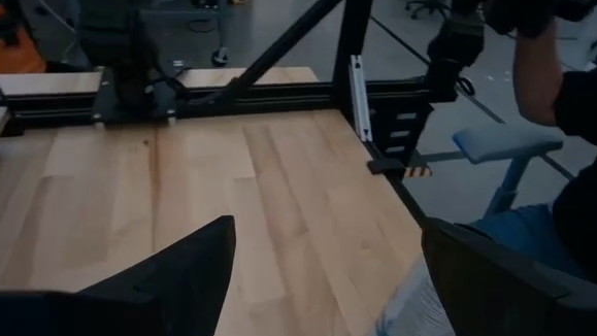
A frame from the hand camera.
<question>Is the surface at (x=190, y=12) further back in the scene than the surface at (x=88, y=187)? Return JSON.</question>
<answer>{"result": true}</answer>
<question>What's the distance between the surface at (x=190, y=12) and the surface at (x=265, y=9)? Report lengths in centimetres. Return JSON.</question>
<answer>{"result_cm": 103.9}</answer>
<question>Depth of the surface at (x=256, y=323) from the viewer? Report lengths in centimetres. Return JSON.</question>
<answer>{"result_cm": 32.5}</answer>
<question>Report the depth value at the surface at (x=140, y=55). Report lengths in centimetres. Return JSON.</question>
<answer>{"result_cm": 49.2}</answer>
